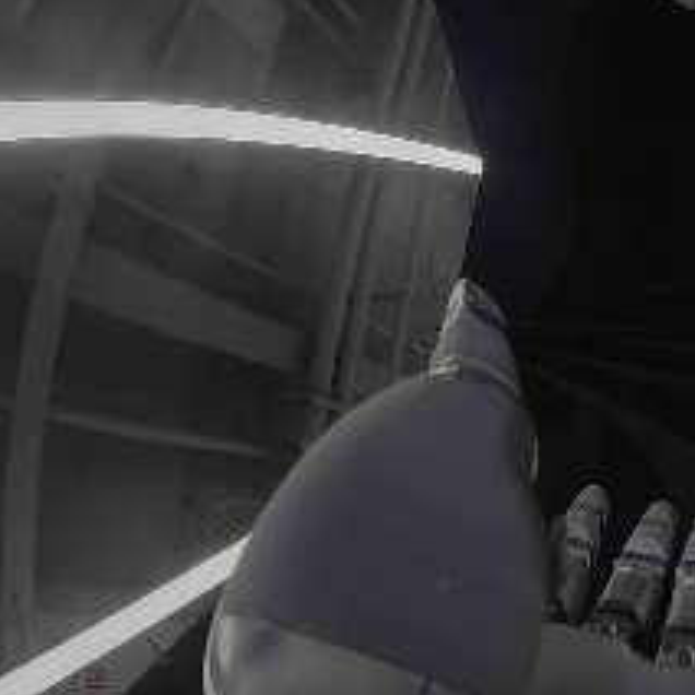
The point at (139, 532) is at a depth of 2.2 metres.
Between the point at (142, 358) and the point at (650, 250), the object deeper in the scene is the point at (142, 358).
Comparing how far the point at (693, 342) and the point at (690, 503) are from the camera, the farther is the point at (693, 342).
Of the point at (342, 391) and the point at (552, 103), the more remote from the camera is the point at (342, 391).
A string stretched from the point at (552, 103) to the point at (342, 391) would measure 1.5 metres.
